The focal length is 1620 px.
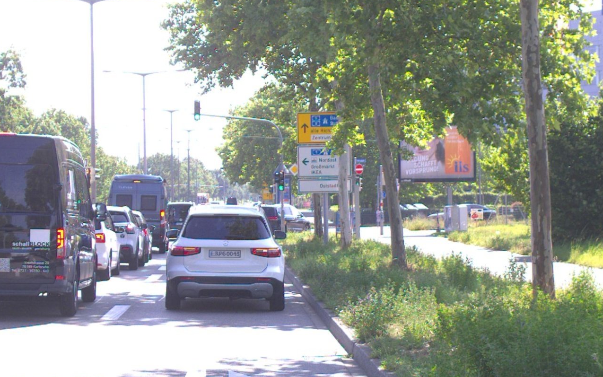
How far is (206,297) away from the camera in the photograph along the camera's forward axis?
2406cm

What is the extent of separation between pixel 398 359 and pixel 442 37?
57.4 feet

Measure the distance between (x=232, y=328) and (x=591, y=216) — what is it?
3011cm

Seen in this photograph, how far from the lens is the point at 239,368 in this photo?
1581 cm

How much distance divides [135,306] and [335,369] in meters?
9.93

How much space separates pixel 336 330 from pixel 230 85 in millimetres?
41209

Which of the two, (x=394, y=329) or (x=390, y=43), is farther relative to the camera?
(x=390, y=43)

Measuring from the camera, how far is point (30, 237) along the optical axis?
21.7 metres

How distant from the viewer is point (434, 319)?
60.9ft

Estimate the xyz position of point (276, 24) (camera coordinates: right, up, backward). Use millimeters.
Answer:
(-713, 4610, -46005)

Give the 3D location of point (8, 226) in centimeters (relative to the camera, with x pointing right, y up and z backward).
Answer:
(-393, -51, -2165)

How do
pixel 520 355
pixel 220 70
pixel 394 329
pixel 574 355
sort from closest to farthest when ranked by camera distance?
1. pixel 574 355
2. pixel 520 355
3. pixel 394 329
4. pixel 220 70

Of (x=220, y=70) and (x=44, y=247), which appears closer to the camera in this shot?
(x=44, y=247)

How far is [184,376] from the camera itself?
14944 millimetres

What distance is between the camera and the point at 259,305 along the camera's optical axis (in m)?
26.0

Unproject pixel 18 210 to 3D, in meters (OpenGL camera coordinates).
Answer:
(-3.82, -0.30, -21.78)

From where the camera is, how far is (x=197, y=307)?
25.2 meters

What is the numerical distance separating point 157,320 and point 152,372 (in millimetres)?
7102

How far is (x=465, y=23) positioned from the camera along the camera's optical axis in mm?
29553

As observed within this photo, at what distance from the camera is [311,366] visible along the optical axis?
1615 cm

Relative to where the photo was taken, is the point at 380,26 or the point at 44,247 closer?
the point at 44,247

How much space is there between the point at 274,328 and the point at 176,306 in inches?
186

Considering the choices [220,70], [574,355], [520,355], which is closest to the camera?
[574,355]
